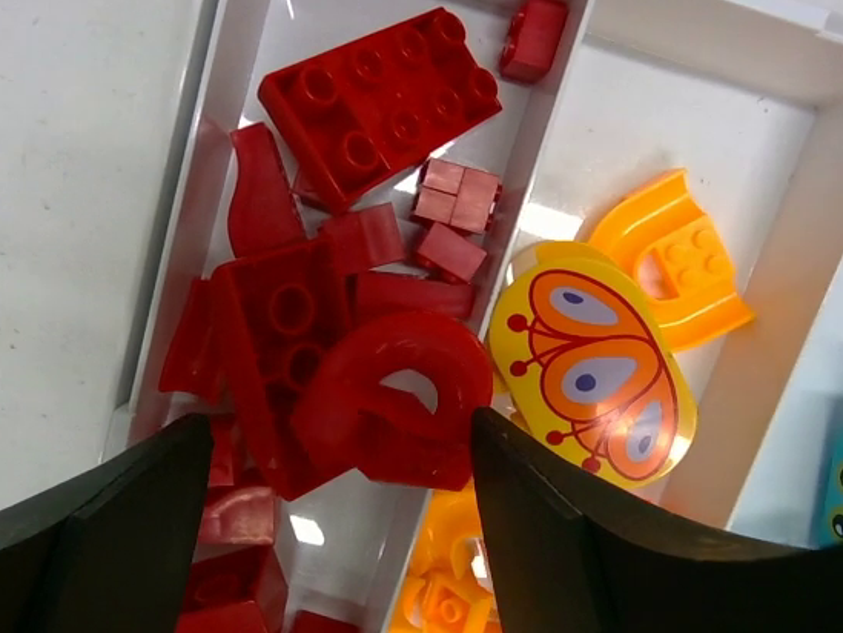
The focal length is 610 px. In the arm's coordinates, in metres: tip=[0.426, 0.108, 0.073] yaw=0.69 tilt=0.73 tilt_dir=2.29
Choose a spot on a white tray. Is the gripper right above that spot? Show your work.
White tray: at (717, 79)
Going straight down, the gripper lands at: (339, 424)
Gap right in the picture ≈ 0.105 m
Gap up in the picture ≈ 0.088 m
Picture right, in the arm's axes = (cos(yaw), sin(yaw)) = (cos(0.69), sin(0.69)) = (0.771, 0.637)
Picture up, in the arm's axes = (-sin(yaw), cos(yaw)) = (-0.637, 0.771)
Move = gap right × picture right + gap up × picture up = 0.105 × (0.771, 0.637) + 0.088 × (-0.637, 0.771) = (0.025, 0.135) m
New position = tip + move = (0.426, 0.108) + (0.025, 0.135) = (0.451, 0.243) m
Distance to move = √(0.025² + 0.135²) = 0.137 m
Lined up (within 0.02 m)? 0.137 ≥ 0.02, so no
